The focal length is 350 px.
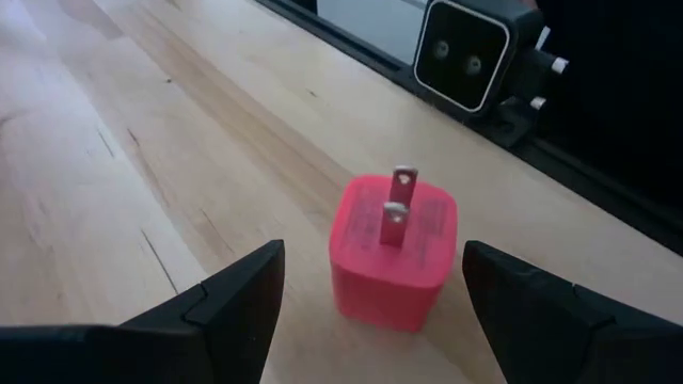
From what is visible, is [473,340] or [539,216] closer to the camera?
[473,340]

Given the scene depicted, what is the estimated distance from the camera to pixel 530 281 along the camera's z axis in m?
0.08

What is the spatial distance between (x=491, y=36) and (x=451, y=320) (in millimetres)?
118

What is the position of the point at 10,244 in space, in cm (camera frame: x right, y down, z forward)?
(-15.1, 2.2, 15.4)

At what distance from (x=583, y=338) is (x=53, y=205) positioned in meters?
0.22

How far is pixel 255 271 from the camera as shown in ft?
0.26

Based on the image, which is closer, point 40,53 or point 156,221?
point 156,221

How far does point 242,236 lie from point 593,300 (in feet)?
0.43

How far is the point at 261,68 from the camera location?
0.26 m

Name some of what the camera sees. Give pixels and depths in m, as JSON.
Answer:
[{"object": "pink plug", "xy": [394, 251], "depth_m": 0.101}]

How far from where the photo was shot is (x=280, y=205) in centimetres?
16.8

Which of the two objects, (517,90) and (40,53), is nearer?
(517,90)

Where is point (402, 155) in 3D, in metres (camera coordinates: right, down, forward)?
(0.032, -0.022, 0.192)

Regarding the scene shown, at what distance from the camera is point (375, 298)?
107 mm

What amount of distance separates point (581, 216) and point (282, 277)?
0.14 meters

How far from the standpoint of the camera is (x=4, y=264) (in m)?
0.15

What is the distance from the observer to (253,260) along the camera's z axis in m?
0.09

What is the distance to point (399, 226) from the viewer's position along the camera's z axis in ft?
0.33
